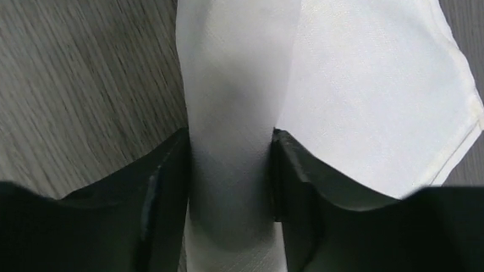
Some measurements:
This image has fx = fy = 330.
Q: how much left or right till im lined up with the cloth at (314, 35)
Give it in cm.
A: right 4.1
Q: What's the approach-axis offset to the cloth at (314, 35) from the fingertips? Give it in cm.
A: 5.0
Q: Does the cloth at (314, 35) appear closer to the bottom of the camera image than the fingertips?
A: no
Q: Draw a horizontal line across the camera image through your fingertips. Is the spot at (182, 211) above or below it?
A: below
